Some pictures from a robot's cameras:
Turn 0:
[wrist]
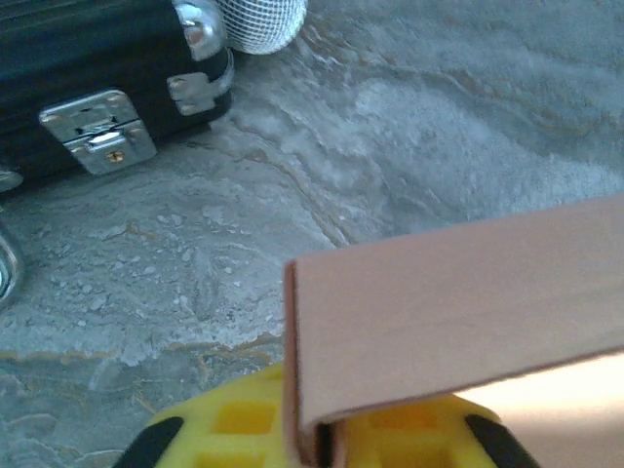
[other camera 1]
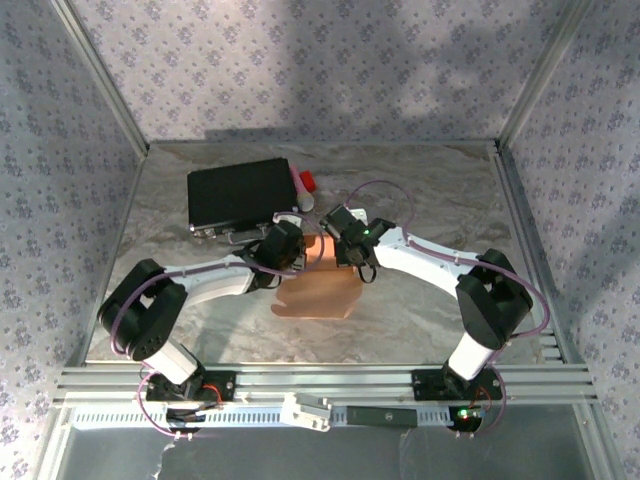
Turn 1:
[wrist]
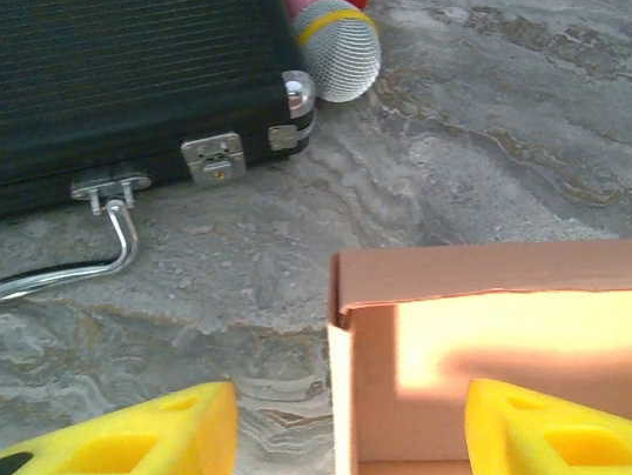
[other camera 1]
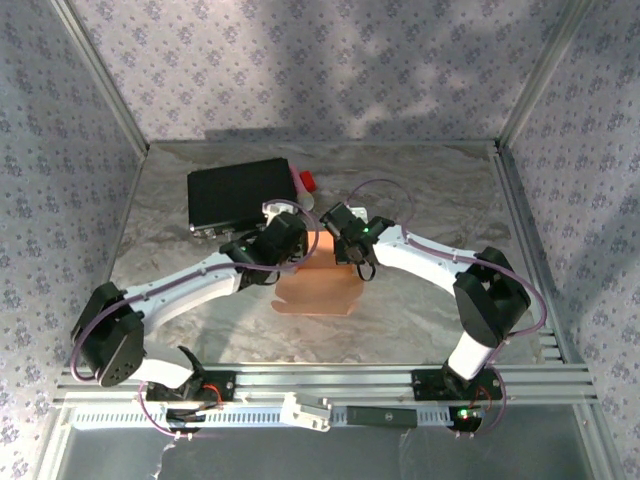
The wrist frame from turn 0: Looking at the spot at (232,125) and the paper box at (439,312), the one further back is the spot at (232,125).
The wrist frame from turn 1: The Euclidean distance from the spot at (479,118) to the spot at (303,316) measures 166 millimeters.
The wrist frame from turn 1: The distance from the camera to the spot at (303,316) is 237 millimeters.
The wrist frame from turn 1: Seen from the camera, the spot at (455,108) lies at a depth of 286 millimeters.
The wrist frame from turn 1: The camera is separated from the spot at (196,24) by 214 millimeters.
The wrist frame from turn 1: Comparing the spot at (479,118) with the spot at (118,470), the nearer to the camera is the spot at (118,470).
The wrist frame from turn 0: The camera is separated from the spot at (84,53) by 113 millimeters.
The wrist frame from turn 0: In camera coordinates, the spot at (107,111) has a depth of 127 millimeters.
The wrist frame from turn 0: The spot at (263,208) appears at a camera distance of 170 millimeters.
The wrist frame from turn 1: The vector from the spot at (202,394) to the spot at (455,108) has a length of 254 millimeters.
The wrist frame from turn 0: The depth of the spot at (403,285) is 73 millimeters.
